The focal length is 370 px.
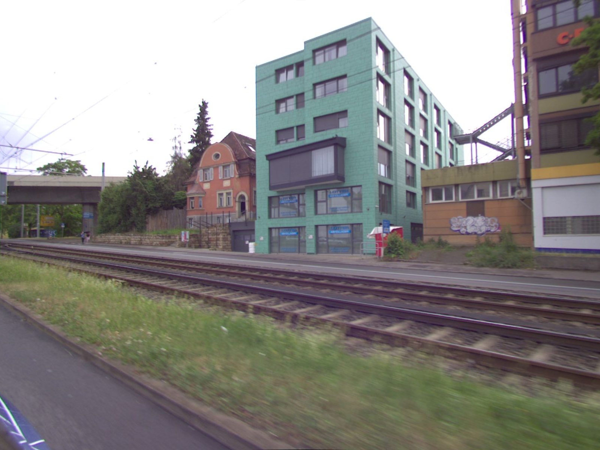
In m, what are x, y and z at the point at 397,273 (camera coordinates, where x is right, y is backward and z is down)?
(4.24, -16.18, 2.05)

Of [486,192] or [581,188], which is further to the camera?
[486,192]

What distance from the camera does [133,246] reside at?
1800 inches

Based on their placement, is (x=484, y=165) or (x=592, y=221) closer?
(x=592, y=221)

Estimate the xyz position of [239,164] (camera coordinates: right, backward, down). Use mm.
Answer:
(-7324, -44913, -7121)

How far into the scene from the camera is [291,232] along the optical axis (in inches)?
1365

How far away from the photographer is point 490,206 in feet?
86.8

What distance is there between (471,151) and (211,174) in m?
29.5

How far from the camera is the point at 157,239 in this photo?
41.6 metres

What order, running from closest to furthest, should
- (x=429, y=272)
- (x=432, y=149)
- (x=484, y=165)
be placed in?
(x=429, y=272)
(x=484, y=165)
(x=432, y=149)

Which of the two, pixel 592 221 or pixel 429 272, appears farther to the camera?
pixel 592 221

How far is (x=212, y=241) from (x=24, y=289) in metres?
30.7

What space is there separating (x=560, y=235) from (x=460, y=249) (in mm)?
5867

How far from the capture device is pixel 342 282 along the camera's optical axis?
11.4m

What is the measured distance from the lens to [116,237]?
49.6 m

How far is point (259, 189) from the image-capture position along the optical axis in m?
36.6

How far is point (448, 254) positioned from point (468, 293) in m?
14.0

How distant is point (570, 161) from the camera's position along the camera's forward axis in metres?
20.4

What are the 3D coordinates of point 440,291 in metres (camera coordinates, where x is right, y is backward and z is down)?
(3.46, -9.23, 1.60)

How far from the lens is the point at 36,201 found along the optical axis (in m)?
64.2

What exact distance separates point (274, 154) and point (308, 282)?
83.2 ft

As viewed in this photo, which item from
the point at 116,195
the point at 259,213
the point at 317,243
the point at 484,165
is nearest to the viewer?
the point at 484,165

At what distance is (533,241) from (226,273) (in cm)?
2115
